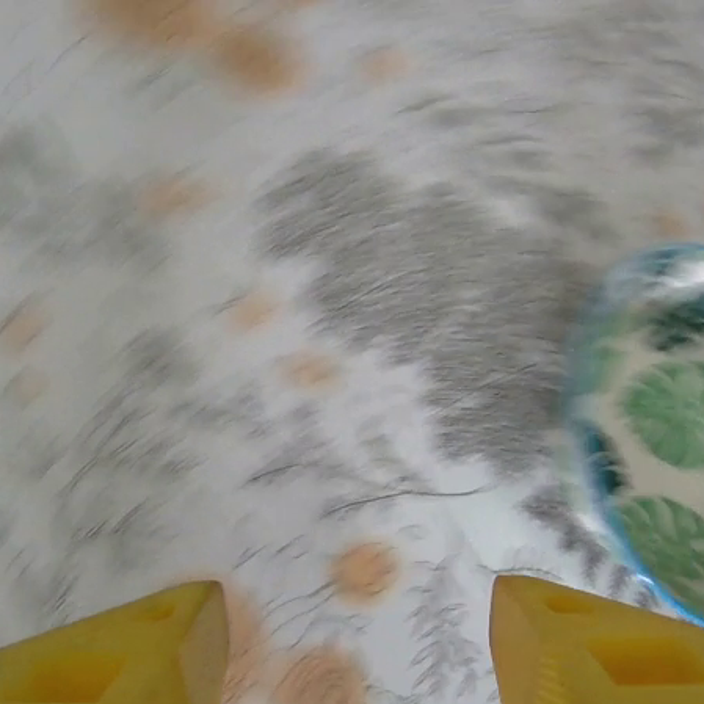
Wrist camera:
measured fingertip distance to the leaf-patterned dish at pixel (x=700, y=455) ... 0.191 metres
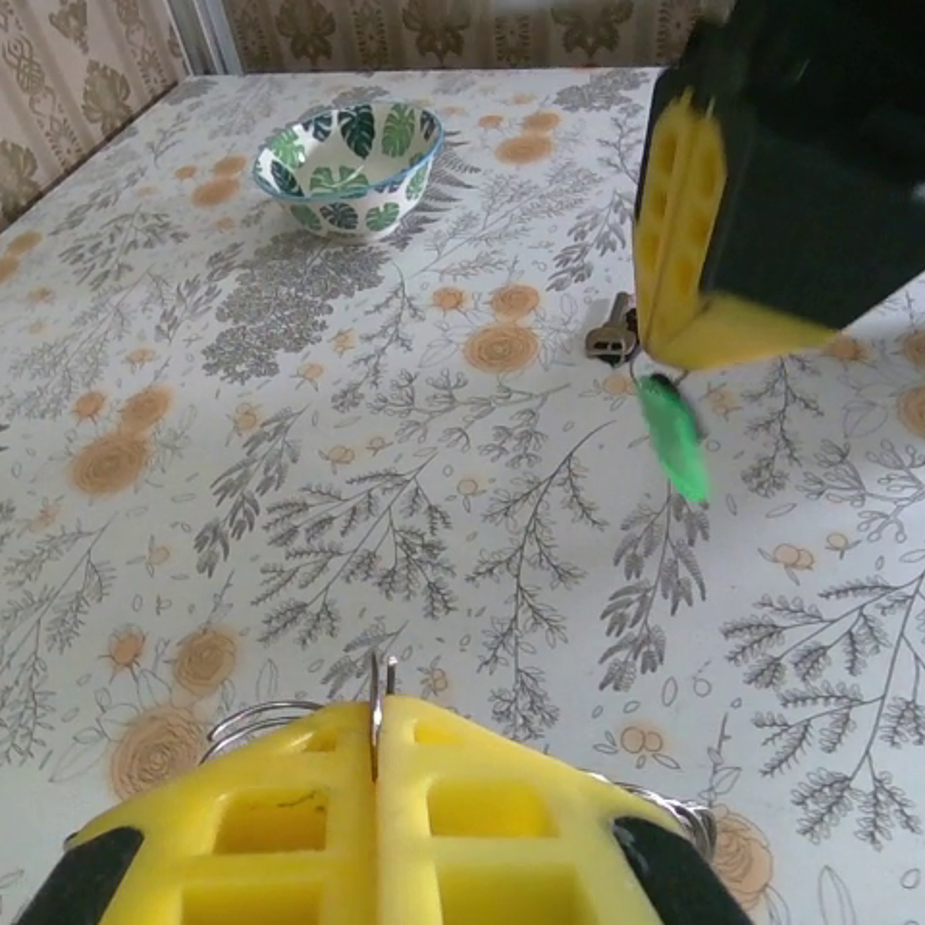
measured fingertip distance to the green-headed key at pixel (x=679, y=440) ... 0.136 metres
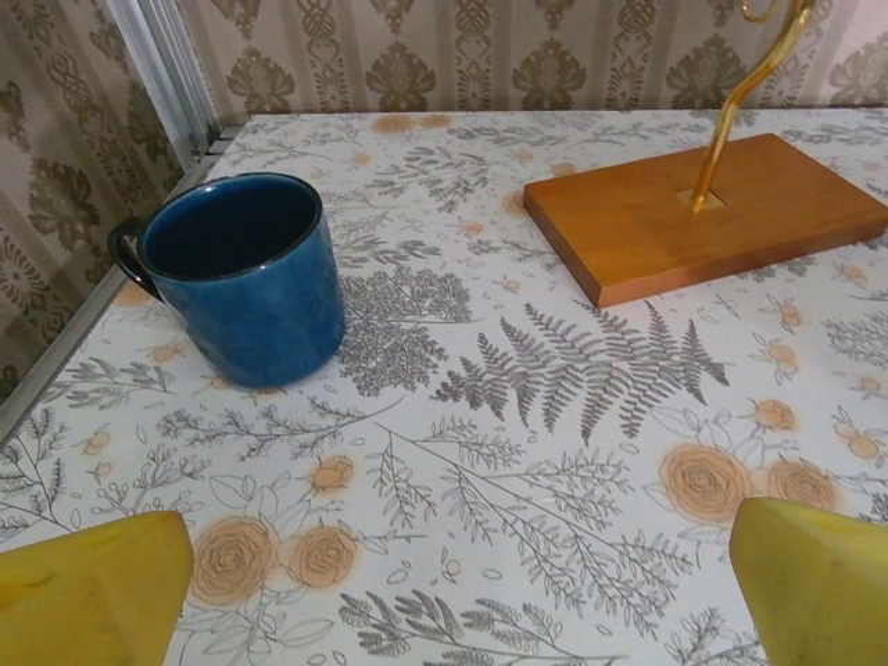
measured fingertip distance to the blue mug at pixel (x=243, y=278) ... 0.177 metres
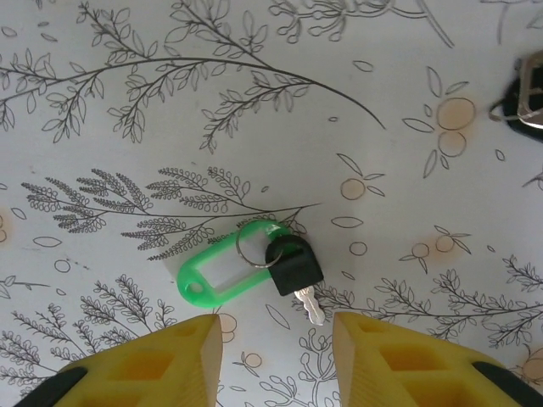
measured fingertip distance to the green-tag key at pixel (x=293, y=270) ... 0.030 metres
